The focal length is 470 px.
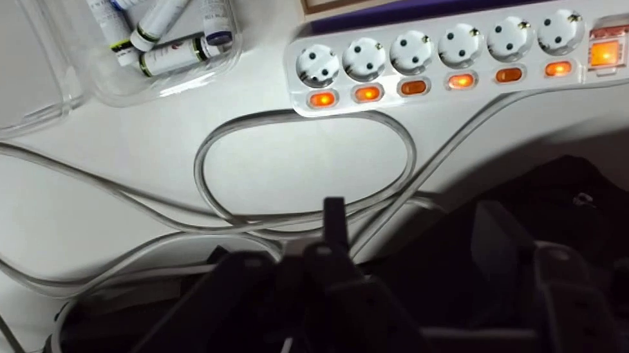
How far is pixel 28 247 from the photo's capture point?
0.56 meters

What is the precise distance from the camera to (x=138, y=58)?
1.492 ft

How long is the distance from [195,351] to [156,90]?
0.43m

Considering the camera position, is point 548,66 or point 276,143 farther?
point 276,143

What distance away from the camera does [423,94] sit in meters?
0.43

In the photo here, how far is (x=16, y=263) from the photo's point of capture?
57.1cm

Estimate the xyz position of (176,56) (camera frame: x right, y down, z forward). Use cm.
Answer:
(-12.9, -11.3, 44.6)

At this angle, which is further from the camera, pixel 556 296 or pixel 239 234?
pixel 239 234

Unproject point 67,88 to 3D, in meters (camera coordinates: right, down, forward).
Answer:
(-0.250, -0.089, 0.487)

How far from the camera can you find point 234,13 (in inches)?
17.68

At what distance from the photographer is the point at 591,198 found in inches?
15.88

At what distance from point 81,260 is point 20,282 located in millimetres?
83

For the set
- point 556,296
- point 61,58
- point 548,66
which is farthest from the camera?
point 61,58

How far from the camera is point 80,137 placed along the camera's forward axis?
0.51 metres

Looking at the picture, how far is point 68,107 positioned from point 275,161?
0.717 ft

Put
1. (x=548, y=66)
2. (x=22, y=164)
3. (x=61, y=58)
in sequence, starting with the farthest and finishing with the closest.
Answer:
(x=22, y=164) → (x=61, y=58) → (x=548, y=66)

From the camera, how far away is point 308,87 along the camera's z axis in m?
0.43

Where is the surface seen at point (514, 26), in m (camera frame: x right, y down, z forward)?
(0.176, -0.132, 0.411)

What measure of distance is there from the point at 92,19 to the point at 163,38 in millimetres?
76

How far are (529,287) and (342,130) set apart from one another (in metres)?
0.37

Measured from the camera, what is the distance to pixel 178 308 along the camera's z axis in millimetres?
101

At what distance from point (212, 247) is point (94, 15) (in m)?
0.27
